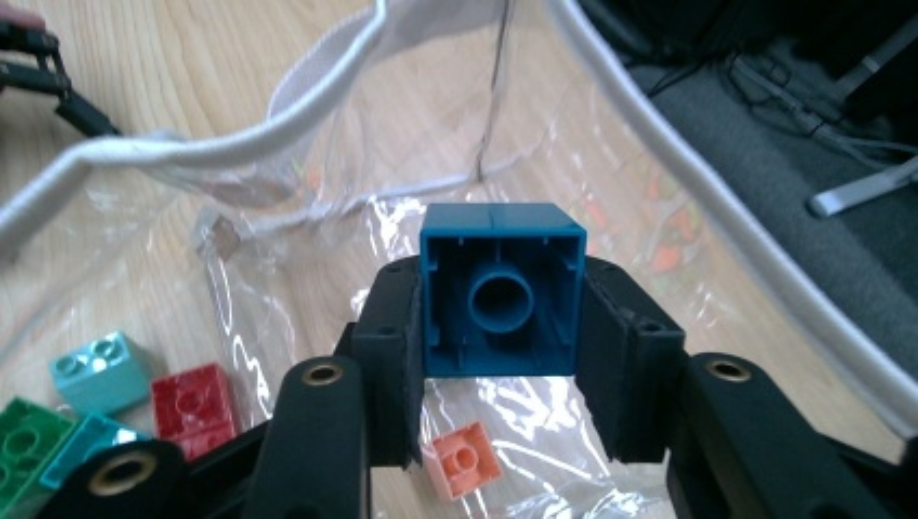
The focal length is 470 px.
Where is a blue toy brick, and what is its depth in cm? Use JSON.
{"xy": [100, 373], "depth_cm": 22.2}
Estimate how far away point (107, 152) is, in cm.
9.8
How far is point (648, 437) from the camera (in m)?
0.075
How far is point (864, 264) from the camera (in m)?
1.274
